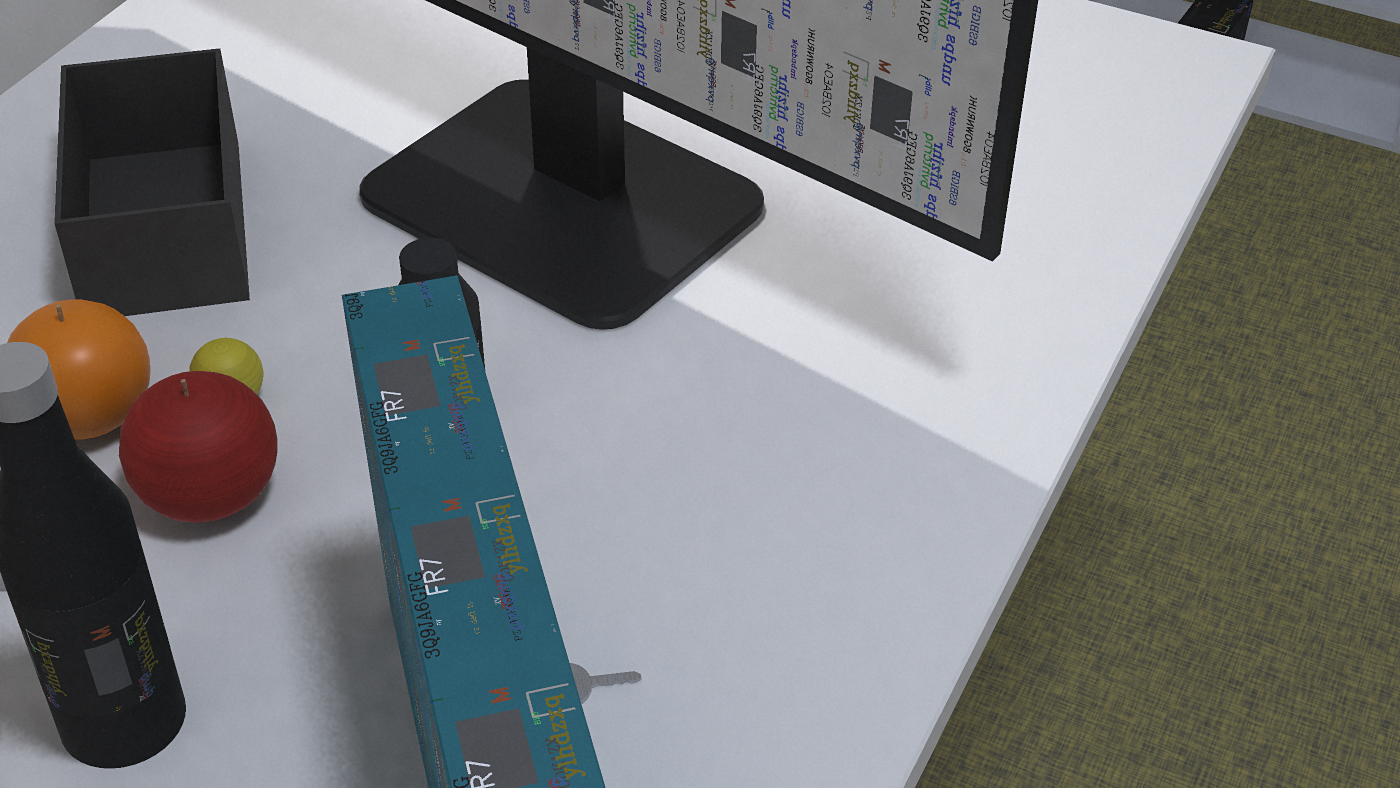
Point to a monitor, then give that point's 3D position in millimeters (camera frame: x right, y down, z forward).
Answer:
(739, 76), at (22, -174, 1060)

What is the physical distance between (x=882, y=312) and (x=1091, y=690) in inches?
36.94

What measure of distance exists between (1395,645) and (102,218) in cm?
145.9

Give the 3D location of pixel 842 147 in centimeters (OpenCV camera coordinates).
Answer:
(7.7, -13.3, 104.1)

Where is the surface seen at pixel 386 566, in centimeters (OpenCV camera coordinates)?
(-15.0, 8.3, 92.6)

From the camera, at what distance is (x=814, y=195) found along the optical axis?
1.24m

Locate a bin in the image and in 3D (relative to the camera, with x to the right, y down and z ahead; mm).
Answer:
[149,162], at (-357, -150, 1253)

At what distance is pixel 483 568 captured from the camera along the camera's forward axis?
73.2cm

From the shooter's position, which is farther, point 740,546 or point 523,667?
point 740,546

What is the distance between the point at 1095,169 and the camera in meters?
1.26

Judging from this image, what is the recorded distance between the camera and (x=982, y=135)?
3.195 ft

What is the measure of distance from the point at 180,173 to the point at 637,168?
0.29 meters

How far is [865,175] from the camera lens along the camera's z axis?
1042 mm

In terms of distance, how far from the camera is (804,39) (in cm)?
101.4

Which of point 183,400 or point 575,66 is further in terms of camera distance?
point 575,66

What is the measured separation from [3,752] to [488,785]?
36.9 centimetres

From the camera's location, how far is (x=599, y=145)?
1187 millimetres

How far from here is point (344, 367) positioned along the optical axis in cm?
111.8

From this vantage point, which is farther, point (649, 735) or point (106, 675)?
point (649, 735)
